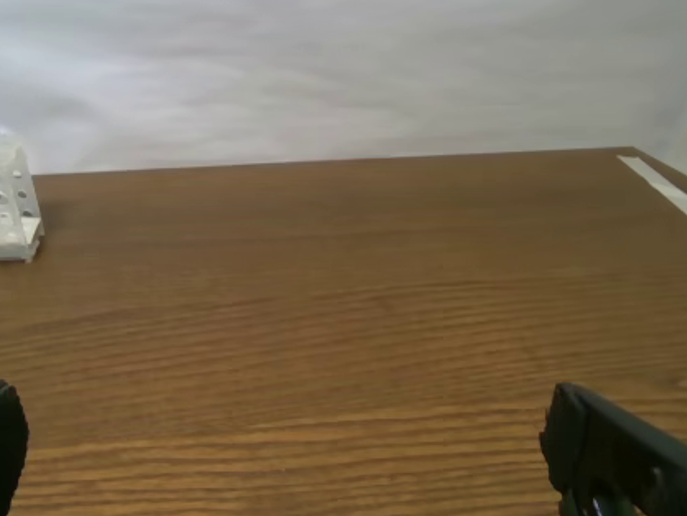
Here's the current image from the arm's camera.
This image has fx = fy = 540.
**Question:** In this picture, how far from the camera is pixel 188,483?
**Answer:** ~27.9 cm.

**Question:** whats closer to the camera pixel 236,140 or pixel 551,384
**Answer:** Pixel 551,384.

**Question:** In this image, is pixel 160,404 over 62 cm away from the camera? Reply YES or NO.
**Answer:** NO.

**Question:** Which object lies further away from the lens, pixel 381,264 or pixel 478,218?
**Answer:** Pixel 478,218.

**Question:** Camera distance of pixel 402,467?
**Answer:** ~30.2 cm.

